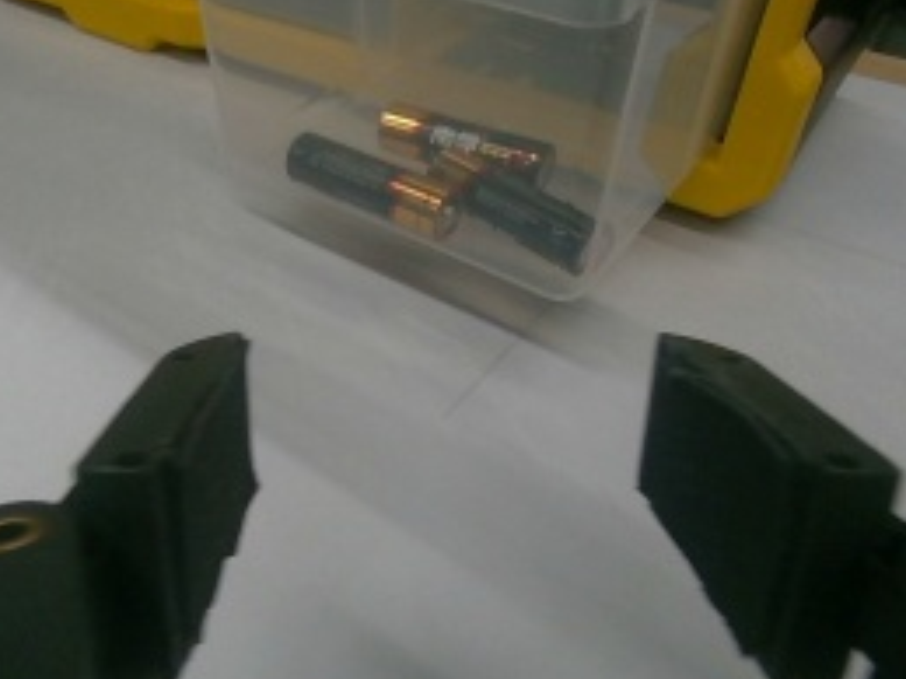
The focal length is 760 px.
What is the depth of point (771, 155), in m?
0.208
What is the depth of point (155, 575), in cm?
7.3
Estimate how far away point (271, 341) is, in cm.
20.1
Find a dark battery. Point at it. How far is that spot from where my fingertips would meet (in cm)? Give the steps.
Where the fingertips would meet: pixel (446, 415), depth ≈ 11.2 cm
Dark battery: pixel (533, 218), depth ≈ 17.1 cm
Ahead = object depth − fingertip depth = 17.1 − 11.2 = 5.9 cm
Right of the fingertips ≈ 2.4 cm
Down from the fingertips ≈ -4.1 cm
Straight-line distance = √(ahead² + right² + down²) = √(5.9² + 2.4² + (-4.1)²) = 7.6 cm
